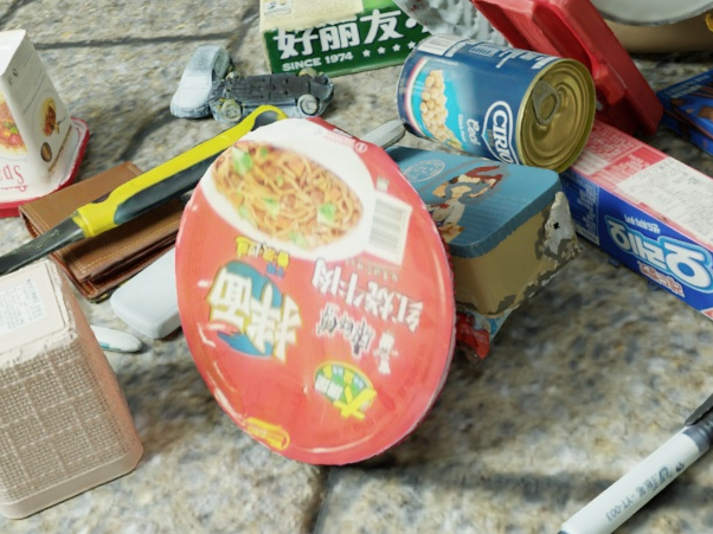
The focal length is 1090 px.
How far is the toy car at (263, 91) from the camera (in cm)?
91.3
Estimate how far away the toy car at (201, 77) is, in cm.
96.0
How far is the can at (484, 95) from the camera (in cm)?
71.4
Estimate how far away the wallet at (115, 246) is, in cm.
82.0
